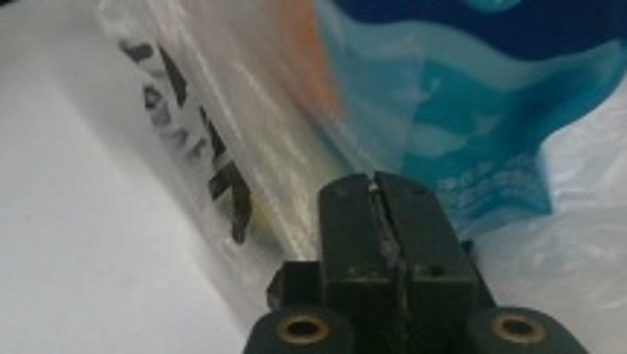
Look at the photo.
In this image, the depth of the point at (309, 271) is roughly 9.2 centimetres.
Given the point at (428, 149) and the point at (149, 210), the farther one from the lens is the point at (149, 210).
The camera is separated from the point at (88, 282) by 21.8 centimetres.
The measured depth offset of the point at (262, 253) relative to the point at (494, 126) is 5.7 centimetres.
